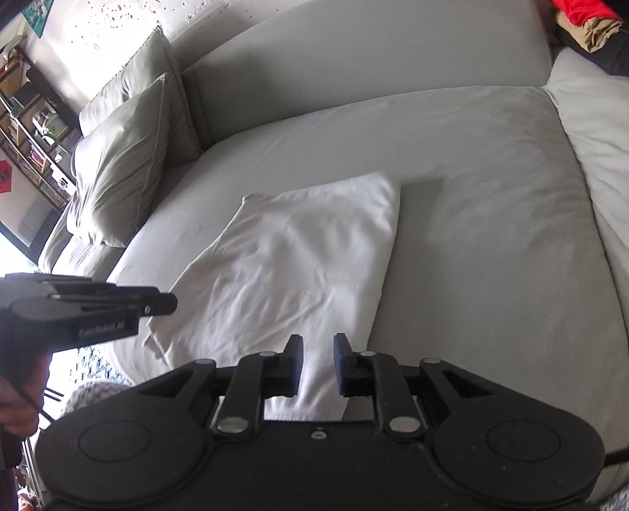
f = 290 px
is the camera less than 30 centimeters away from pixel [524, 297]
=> yep
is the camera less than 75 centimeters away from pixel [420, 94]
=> yep
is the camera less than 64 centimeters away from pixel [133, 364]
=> yep
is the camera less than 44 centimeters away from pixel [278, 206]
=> yep
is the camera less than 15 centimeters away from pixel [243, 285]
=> nope
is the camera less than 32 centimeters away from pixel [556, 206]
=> yep
